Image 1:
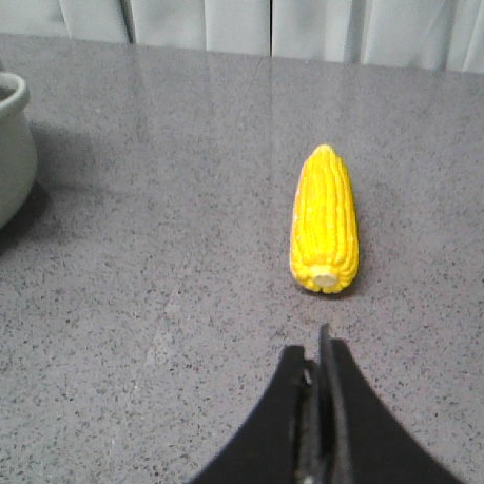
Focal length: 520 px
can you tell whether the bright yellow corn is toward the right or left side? Right.
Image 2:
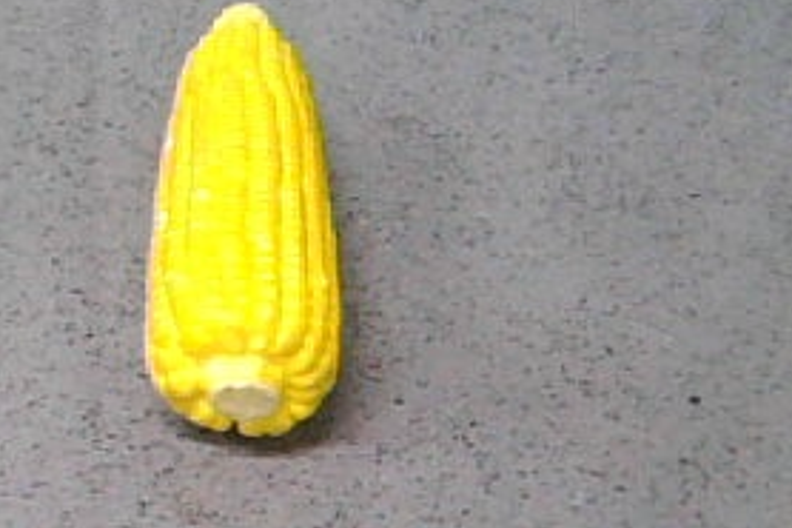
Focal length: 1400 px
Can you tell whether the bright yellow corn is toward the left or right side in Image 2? Left.
